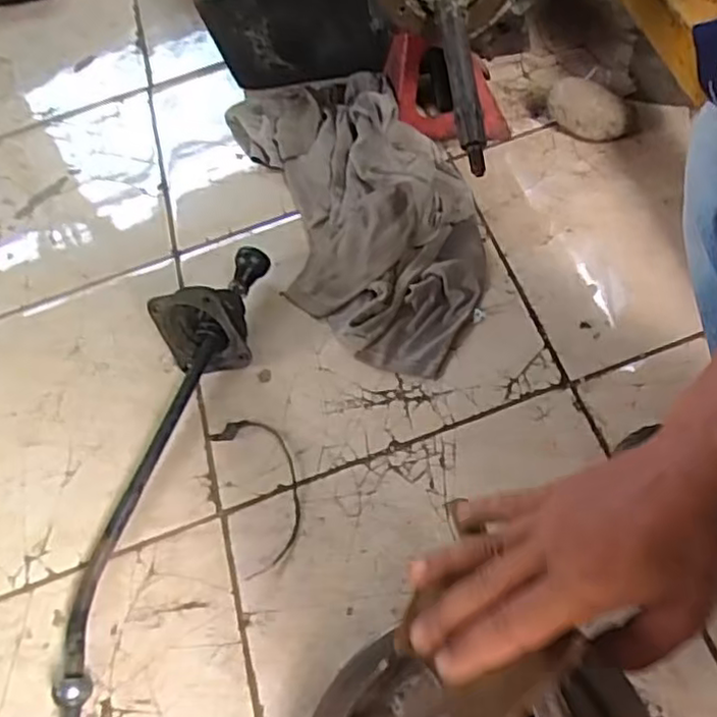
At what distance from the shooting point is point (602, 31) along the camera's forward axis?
3.335 feet

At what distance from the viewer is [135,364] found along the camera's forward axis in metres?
0.877

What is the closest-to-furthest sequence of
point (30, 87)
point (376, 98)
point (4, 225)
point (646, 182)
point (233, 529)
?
point (233, 529), point (646, 182), point (376, 98), point (4, 225), point (30, 87)

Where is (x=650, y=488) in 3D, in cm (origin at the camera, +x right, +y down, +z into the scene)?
(12.9, 5.7, 28.2)

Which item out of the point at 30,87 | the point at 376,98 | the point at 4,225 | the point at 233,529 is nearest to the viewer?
the point at 233,529

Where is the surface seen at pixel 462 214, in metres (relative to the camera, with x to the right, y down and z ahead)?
(0.138, -0.185, 0.872)

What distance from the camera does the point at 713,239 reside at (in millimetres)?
378

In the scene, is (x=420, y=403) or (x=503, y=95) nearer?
(x=420, y=403)

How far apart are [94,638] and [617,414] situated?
0.572 m

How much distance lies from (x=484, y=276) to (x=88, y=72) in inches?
30.84

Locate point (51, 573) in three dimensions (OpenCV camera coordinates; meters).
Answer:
(-0.307, 0.222, 0.750)

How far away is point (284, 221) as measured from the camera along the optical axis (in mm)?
964

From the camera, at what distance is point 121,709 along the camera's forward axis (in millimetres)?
662

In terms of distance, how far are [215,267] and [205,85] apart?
1.242ft

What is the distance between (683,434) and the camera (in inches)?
11.43

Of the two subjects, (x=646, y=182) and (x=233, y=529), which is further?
(x=646, y=182)

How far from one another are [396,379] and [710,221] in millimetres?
455

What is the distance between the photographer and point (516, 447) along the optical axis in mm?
713

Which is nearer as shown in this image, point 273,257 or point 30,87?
point 273,257

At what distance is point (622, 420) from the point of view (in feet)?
2.263

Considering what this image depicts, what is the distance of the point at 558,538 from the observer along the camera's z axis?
29.9 cm

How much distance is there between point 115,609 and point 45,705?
9.7 centimetres

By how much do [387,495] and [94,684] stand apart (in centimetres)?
32.5
